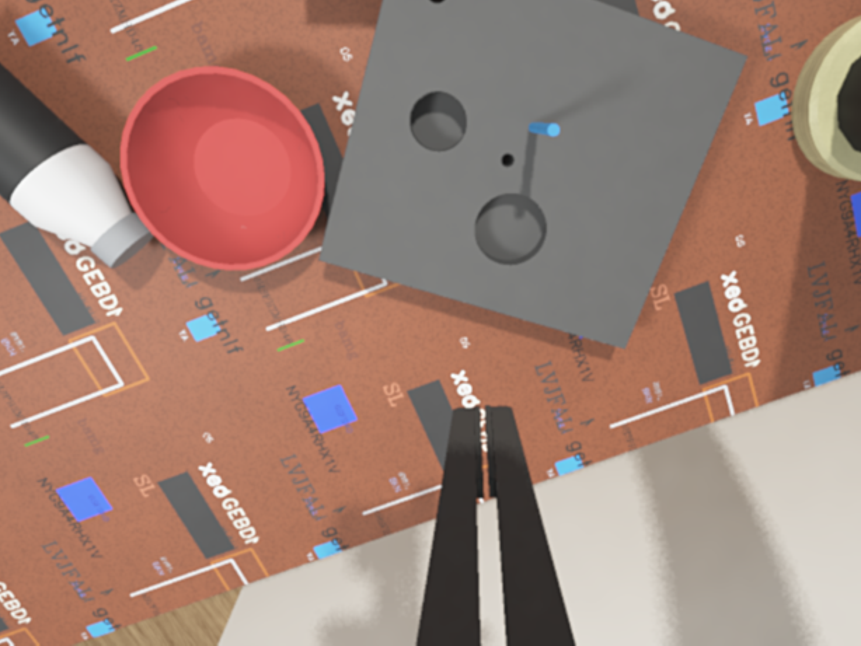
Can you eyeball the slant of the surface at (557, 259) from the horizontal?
0°.
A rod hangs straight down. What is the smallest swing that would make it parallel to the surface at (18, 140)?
58°.
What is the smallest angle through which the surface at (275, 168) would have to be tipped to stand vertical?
90°.
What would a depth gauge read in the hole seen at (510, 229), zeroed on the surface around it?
0.5 inches.
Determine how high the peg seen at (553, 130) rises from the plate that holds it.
2.4 inches.
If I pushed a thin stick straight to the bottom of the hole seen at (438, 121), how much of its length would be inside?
0.7 inches.
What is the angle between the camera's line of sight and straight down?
19°.
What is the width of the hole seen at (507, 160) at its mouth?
0.3 inches.
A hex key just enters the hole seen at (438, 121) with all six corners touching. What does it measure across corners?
1.2 inches.
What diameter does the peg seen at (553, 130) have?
0.2 inches.
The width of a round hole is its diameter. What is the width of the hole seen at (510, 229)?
1.6 inches.
